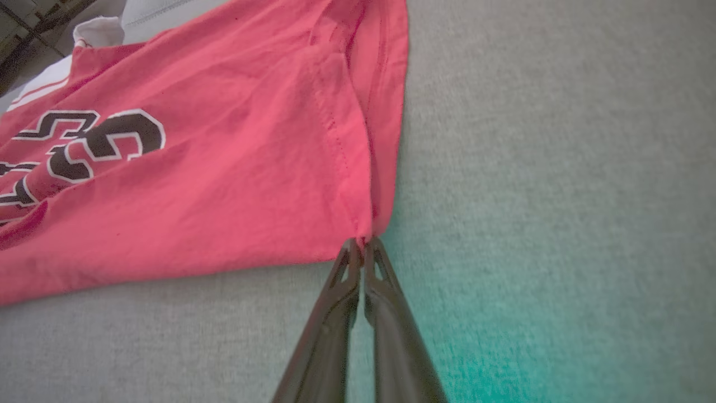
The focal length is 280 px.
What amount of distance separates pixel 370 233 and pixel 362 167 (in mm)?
33

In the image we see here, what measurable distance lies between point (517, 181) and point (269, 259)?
11.0 cm

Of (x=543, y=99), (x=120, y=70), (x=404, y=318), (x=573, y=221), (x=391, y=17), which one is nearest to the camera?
(x=404, y=318)

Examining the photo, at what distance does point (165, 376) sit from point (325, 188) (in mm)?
111

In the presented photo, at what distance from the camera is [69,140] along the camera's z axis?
18.2 cm

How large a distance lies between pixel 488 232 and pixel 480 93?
71 millimetres

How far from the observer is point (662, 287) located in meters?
0.089

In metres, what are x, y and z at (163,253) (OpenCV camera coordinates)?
(-0.095, 0.014, 0.132)

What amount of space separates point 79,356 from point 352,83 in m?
0.199

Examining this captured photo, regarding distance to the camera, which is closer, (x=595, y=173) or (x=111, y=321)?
(x=595, y=173)

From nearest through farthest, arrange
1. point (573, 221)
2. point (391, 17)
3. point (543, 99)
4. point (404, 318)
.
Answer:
point (404, 318), point (573, 221), point (543, 99), point (391, 17)

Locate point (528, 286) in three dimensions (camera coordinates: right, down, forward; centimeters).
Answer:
(6.2, 2.3, 9.9)

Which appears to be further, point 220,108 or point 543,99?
point 220,108

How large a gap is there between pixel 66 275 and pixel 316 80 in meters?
0.175

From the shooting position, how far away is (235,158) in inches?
5.53

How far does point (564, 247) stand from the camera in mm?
101

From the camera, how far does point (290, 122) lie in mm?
138

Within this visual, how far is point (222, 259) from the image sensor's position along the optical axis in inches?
4.95

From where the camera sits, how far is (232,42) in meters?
0.187

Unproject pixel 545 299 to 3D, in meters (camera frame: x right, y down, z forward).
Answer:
(0.067, 0.027, 0.097)

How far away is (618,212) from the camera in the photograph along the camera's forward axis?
0.330 ft

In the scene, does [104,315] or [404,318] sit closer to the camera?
[404,318]

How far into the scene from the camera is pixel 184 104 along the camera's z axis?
16.7 cm
